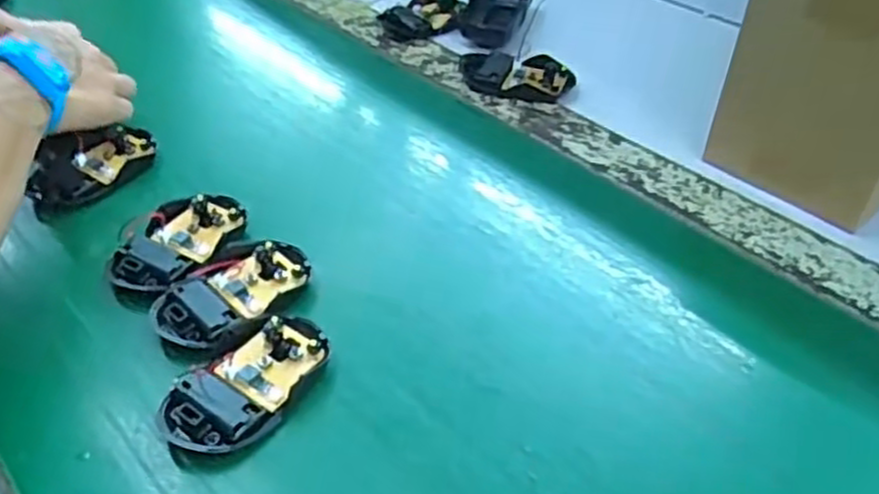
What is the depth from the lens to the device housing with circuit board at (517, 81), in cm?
62.8
